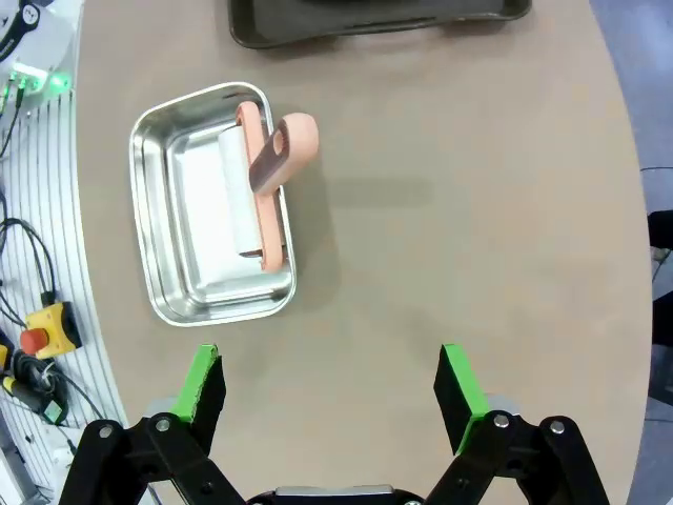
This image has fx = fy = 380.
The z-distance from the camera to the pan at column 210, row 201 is 33.2 cm.
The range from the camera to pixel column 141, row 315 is 34.7 cm.
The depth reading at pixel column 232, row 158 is 28.1 cm.
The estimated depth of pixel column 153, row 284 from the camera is 28.8 cm.
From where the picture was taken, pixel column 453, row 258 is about 31.8 cm away.
